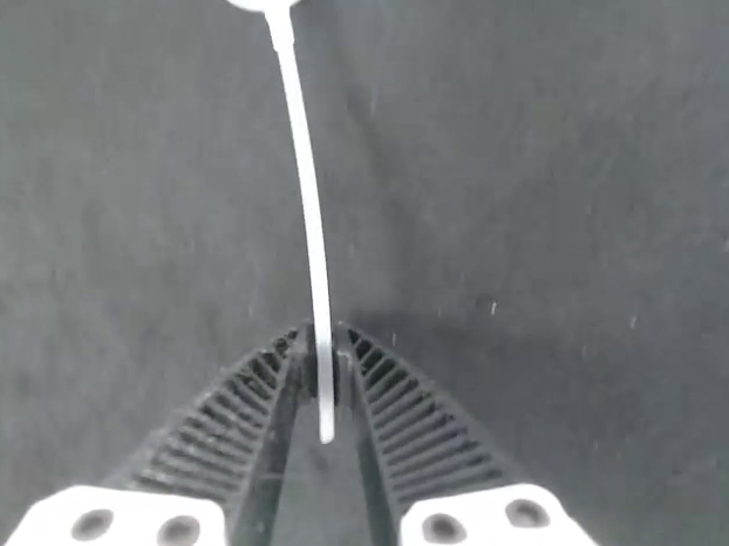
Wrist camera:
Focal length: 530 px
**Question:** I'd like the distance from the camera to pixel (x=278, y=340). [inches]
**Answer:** 4.7 inches

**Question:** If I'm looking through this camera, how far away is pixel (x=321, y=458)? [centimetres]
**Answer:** 13.1 centimetres

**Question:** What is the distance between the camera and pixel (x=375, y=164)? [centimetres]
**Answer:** 13.3 centimetres

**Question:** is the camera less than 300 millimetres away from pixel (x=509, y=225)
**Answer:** Yes

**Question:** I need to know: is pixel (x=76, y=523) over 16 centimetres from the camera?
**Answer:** No

